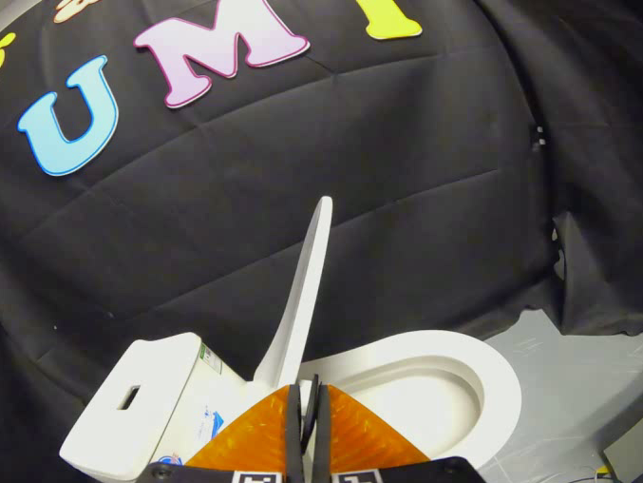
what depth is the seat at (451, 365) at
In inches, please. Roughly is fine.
Around 18 in

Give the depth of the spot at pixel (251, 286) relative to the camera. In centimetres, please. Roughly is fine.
Around 76 cm

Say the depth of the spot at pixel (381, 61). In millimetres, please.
Around 640 mm

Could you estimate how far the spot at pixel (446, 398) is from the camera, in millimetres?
Around 464 mm

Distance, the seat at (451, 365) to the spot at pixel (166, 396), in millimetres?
Around 458 mm

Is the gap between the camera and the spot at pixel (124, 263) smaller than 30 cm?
Nope

